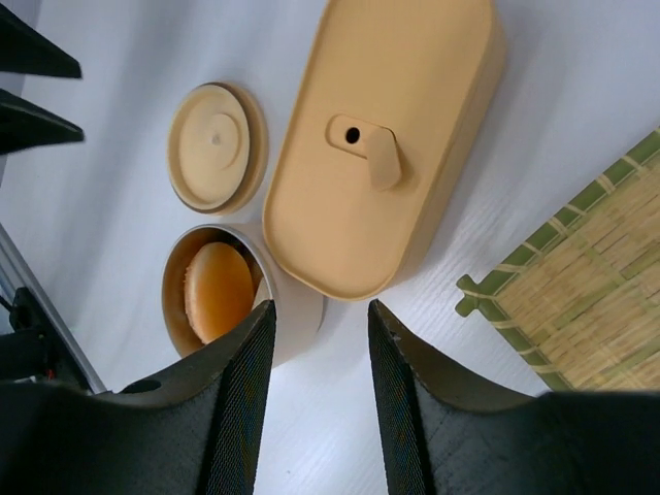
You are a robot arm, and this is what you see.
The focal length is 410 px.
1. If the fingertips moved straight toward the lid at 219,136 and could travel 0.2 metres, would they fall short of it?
Yes.
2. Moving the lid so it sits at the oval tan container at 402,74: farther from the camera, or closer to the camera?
closer
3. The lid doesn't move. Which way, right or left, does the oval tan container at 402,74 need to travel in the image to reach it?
left
